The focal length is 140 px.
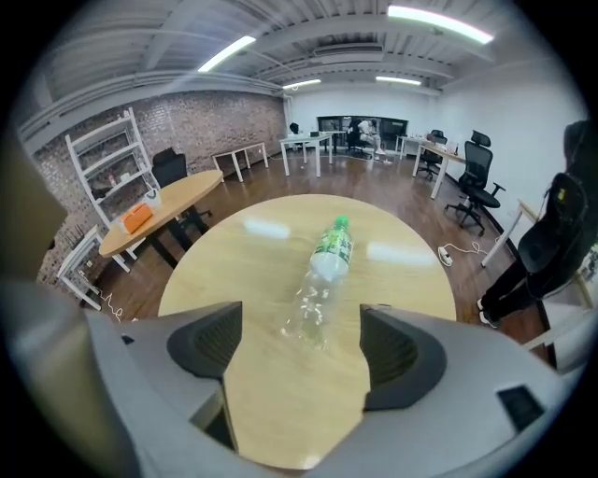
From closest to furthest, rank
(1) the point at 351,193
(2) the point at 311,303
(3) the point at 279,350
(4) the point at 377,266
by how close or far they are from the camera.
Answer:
1. (3) the point at 279,350
2. (2) the point at 311,303
3. (4) the point at 377,266
4. (1) the point at 351,193

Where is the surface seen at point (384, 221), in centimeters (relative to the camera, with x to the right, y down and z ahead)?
(21.3, -3.4, 32.0)

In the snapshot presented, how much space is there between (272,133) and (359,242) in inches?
233.82

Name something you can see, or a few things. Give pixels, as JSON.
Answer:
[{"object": "clear plastic bottle", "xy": [321, 279]}]

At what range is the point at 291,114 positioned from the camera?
4.793 metres

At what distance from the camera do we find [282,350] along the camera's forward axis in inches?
5.93

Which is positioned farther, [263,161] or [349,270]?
[263,161]

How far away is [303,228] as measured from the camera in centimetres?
33.4

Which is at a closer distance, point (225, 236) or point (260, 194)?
point (225, 236)

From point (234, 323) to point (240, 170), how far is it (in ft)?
14.995

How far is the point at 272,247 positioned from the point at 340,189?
207.0 centimetres

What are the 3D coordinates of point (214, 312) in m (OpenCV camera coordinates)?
(-0.045, 0.041, 0.062)

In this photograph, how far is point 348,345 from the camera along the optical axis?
14.6 cm

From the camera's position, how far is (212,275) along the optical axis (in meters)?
0.250

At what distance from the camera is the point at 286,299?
0.207 m

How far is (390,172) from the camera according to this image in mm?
2658

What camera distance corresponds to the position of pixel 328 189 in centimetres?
216.2

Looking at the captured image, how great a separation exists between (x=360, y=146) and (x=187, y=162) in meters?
4.694
